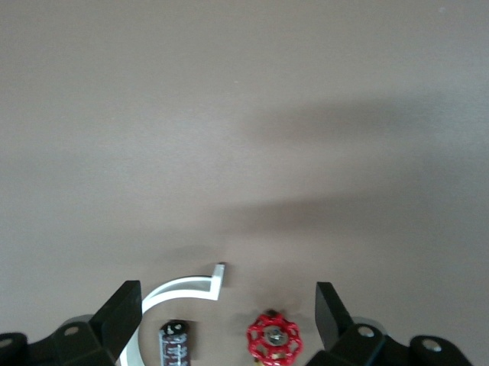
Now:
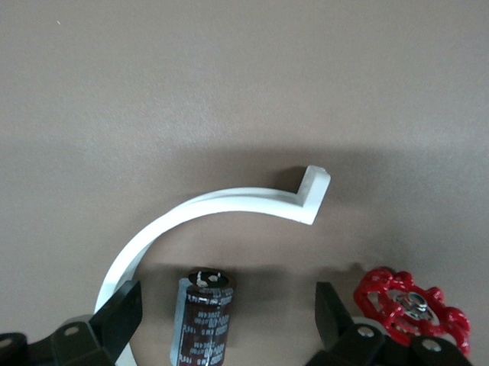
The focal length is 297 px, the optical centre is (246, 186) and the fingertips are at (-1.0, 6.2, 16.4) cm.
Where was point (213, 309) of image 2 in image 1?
[176, 345]
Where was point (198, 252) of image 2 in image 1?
[170, 312]
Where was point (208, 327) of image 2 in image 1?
[174, 354]
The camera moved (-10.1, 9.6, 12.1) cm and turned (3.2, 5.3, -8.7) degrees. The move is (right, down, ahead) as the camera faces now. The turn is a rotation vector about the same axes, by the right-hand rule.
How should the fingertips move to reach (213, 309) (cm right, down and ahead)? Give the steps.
Match in image 1: (176, 345)
Lens distortion: small
Corrected for the turn = (176, 345) rotated by (-3.2, -5.3, 8.7) degrees = (117, 357)
Disparity in x = 117 − 213 = -96 px
Pixels from centre = 117 − 246 = -129 px
Depth = (focal length × move right − pixels from centre × move ahead) / disparity = (297 × (-10.1) − (-129) × 12.1) / (-96) = (-2999.7 − (-1560.9)) / (-96) = -1438.8 / (-96) = 15.0 cm
Right of the camera = (x − centre x) × depth / focal length = (213 − 246) × 15.0 / 297 = -1.7 cm
Down from the camera = (y − centre y) × depth / focal length = (309 − 186) × 15.0 / 297 = 6.2 cm
Offset = (right, down, depth) − fingertips = (-1.7, 6.2, 15.0) − (-1.0, 6.2, 16.4) = (-0.7, 0.0, -1.4) cm
Between the fingers? yes
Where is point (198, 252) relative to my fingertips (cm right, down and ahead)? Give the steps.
Match in image 1: (170, 312)
Lens distortion: small
Corrected for the turn = (170, 312) rotated by (-3.2, -5.3, 8.7) degrees = (117, 320)
Disparity in x = 117 − 198 = -81 px
Pixels from centre = 117 − 246 = -129 px
Depth = (focal length × move right − pixels from centre × move ahead) / disparity = (297 × (-10.1) − (-129) × 12.1) / (-81) = (-2999.7 − (-1560.9)) / (-81) = -1438.8 / (-81) = 17.8 cm
Right of the camera = (x − centre x) × depth / focal length = (198 − 246) × 17.8 / 297 = -2.9 cm
Down from the camera = (y − centre y) × depth / focal length = (252 − 186) × 17.8 / 297 = 4.0 cm
Offset = (right, down, depth) − fingertips = (-2.9, 4.0, 17.8) − (-1.0, 6.2, 16.4) = (-1.9, -2.2, 1.4) cm
Between the fingers? no
